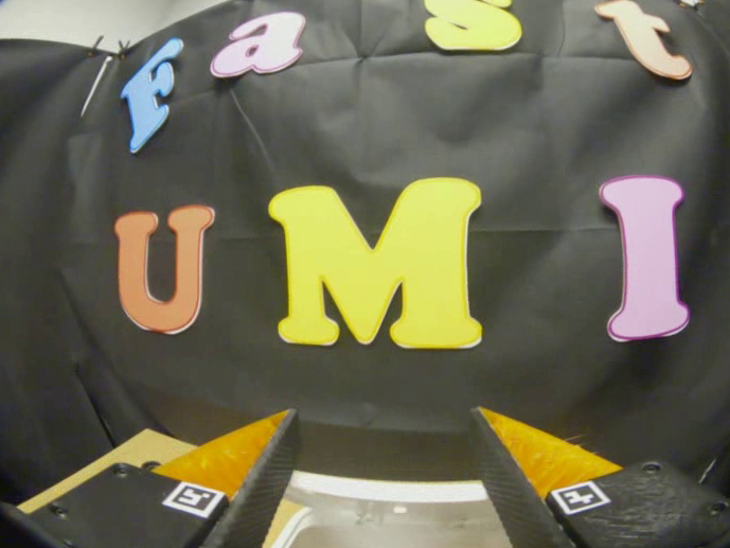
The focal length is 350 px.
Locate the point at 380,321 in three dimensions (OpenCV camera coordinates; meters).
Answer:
(0.025, 0.087, 0.542)

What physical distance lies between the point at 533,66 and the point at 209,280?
0.757 metres

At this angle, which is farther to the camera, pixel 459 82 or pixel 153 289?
pixel 153 289

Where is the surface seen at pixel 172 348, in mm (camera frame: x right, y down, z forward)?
(-422, 182, 634)

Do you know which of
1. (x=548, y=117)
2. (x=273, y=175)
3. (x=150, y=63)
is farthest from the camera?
(x=150, y=63)

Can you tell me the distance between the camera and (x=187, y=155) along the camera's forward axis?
24.21 inches

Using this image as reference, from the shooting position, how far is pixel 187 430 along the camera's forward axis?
0.665m

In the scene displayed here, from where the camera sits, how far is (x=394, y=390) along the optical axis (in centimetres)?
54.7

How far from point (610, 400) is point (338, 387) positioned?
0.499 metres

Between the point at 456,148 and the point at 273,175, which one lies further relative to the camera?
the point at 273,175

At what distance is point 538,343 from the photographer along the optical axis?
0.476 metres

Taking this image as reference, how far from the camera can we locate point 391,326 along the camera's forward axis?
1.767 feet

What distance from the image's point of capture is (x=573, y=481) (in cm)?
6.9

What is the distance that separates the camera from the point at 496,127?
47.4 cm

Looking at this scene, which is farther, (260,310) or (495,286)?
(260,310)

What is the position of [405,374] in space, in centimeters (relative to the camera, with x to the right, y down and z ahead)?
(6.6, 19.1, 54.2)

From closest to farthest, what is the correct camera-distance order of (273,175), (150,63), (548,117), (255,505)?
(255,505), (548,117), (273,175), (150,63)

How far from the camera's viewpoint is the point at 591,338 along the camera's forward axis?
1.452ft

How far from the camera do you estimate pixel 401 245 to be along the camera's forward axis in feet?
1.703

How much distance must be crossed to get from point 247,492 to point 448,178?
50.9 centimetres

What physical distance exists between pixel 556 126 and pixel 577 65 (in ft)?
0.566

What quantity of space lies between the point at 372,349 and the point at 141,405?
2.248ft

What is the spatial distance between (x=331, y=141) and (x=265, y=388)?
0.521 meters
